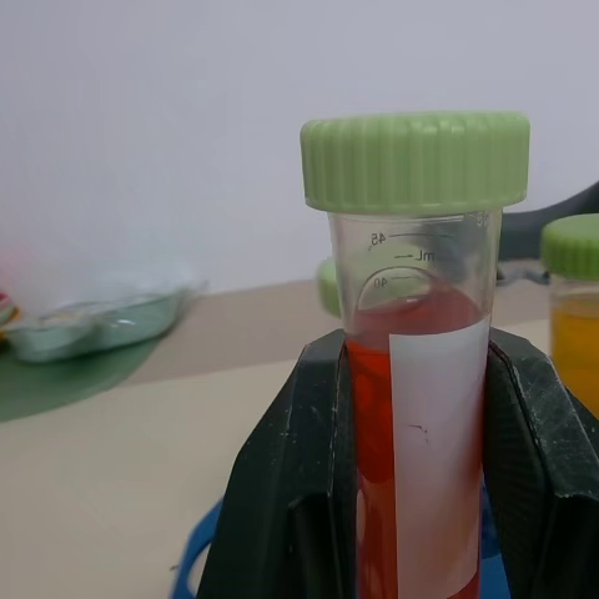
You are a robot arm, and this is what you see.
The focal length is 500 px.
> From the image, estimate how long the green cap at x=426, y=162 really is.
3.2 centimeters.
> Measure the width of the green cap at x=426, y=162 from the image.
1.3 centimeters.
